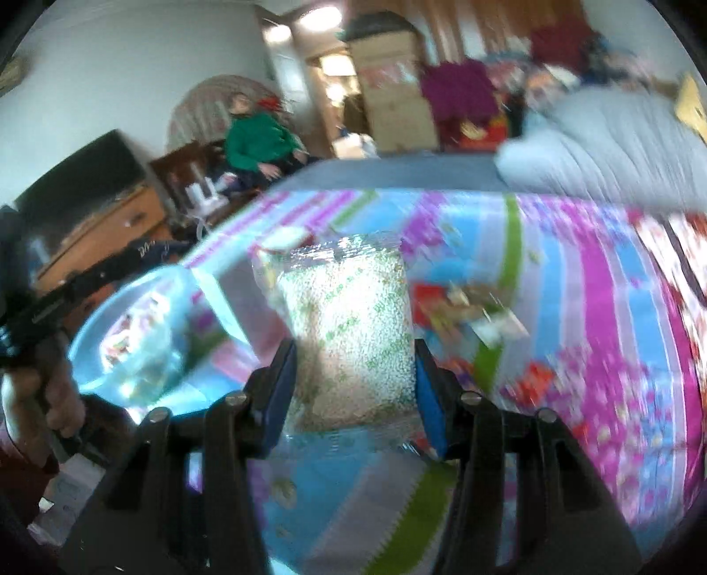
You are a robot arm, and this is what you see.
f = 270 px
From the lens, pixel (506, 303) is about 15.7 inches away.
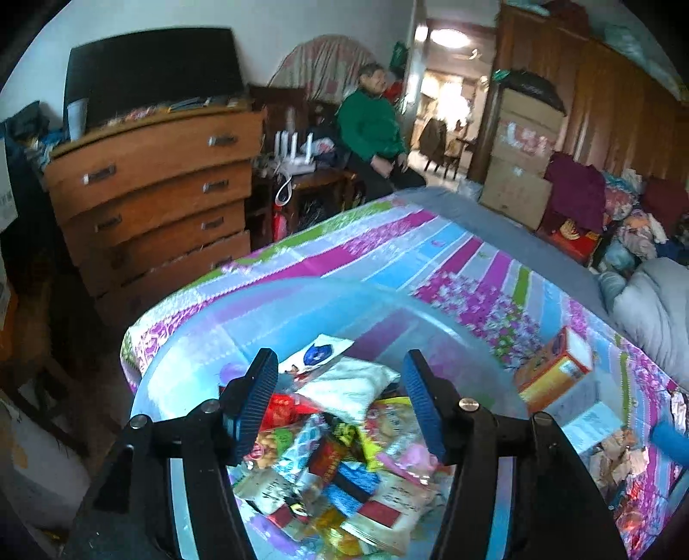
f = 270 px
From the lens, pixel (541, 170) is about 46.9 inches away.
